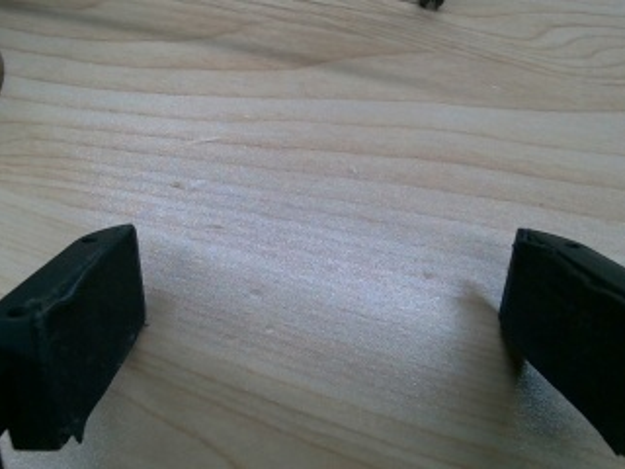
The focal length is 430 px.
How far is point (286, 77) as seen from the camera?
13.3 centimetres

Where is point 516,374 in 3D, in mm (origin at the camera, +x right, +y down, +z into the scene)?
(45, 31, 97)

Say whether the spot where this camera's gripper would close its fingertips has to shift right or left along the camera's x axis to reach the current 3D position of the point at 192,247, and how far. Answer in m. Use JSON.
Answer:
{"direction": "left", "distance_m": 0.032}

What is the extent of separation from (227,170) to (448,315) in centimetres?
6.8

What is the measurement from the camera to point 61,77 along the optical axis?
0.129 metres

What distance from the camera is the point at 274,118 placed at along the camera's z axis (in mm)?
126

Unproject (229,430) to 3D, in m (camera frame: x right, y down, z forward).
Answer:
(-0.018, 0.041, 0.088)

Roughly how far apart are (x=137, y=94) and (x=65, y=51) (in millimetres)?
33

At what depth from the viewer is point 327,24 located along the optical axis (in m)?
0.145

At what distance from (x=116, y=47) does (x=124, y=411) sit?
113 millimetres

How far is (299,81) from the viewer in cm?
13.3

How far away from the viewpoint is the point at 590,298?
0.071 meters

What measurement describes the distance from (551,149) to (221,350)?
0.108 metres

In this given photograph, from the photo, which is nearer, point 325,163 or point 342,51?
point 325,163

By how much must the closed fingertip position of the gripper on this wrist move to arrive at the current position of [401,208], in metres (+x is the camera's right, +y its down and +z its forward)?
(0.022, -0.013, 0.002)

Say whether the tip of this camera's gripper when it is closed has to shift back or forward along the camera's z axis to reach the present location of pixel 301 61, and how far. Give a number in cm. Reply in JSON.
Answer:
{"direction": "forward", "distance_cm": 2.4}

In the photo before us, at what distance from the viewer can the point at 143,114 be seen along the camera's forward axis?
0.407 feet

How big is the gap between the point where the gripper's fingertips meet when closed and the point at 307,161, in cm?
2.8

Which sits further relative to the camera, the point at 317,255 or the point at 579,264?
the point at 317,255

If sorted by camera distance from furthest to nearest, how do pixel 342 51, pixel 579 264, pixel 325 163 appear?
pixel 342 51 > pixel 325 163 > pixel 579 264

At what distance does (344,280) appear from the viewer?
0.343 ft

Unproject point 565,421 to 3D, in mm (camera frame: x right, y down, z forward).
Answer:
(54, 40, 94)

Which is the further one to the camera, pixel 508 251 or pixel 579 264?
pixel 508 251

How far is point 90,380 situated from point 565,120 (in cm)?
14.2

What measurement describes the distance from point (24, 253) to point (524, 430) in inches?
4.86

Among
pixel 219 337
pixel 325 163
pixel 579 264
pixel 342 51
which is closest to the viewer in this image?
pixel 579 264

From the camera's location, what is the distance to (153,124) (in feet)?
0.402
